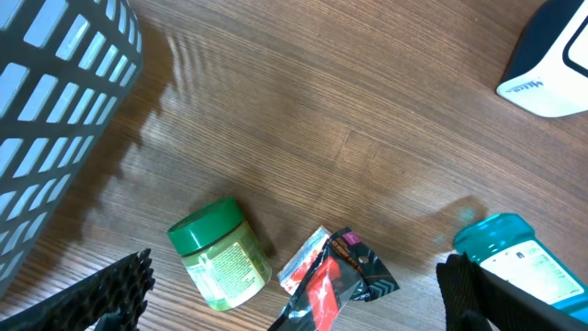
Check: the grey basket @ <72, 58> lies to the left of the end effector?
Yep

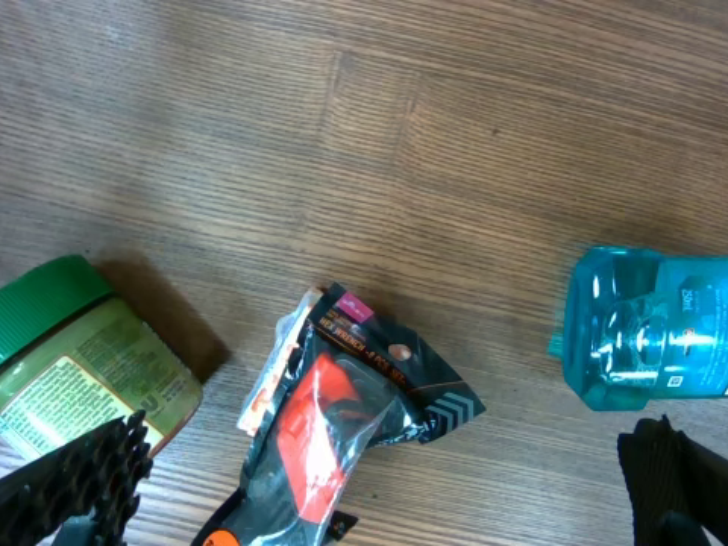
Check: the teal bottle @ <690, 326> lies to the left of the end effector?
Nope

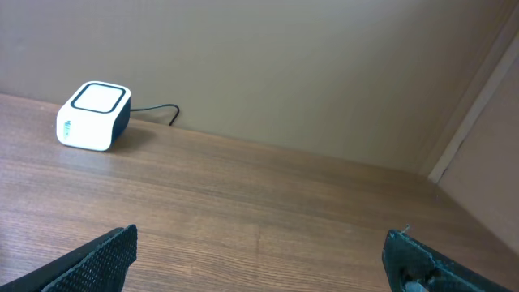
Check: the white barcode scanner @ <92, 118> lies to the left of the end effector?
Yep

